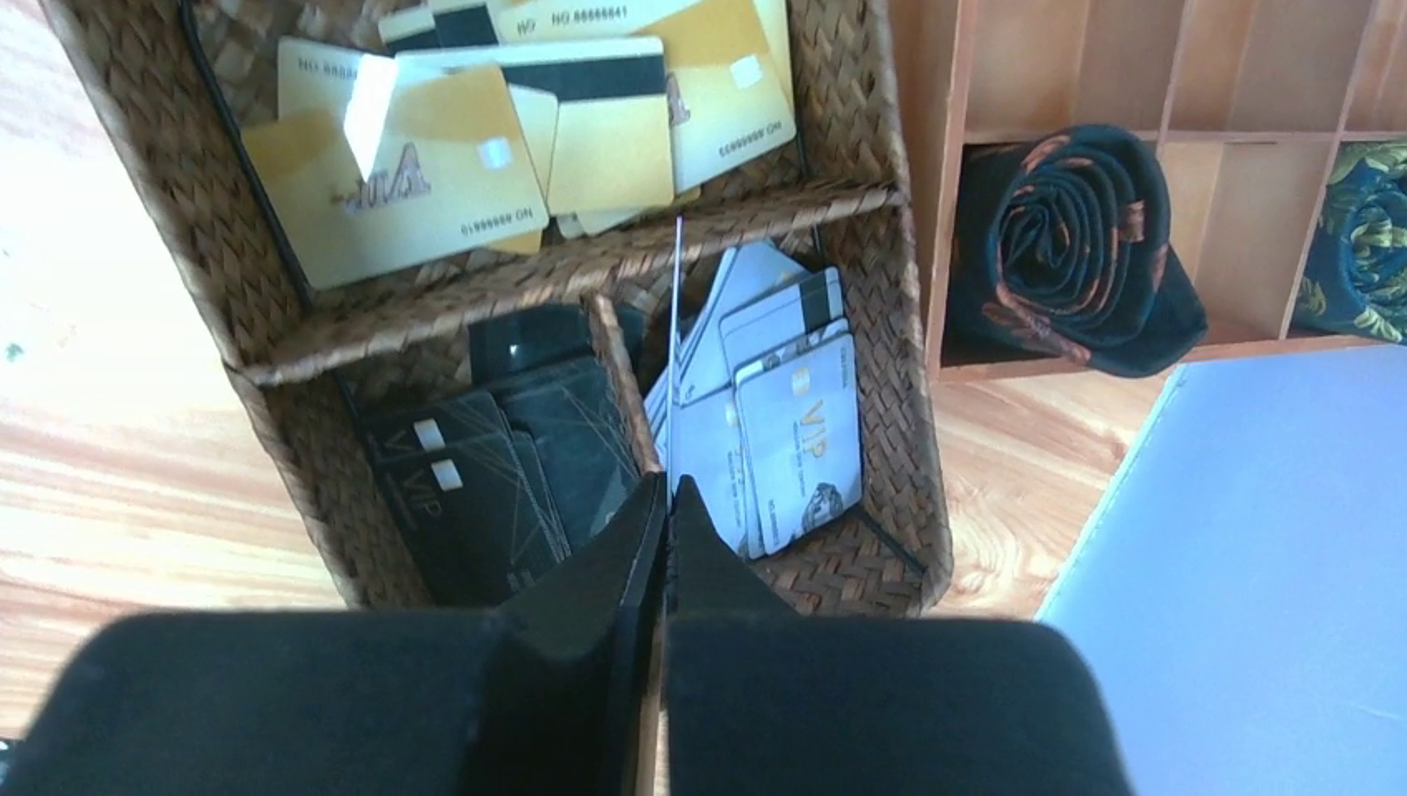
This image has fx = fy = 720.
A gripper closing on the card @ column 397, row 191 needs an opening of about 5.6 cm.
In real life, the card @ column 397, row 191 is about 8.5 cm long.
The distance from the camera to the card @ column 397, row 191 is 23.8 cm.
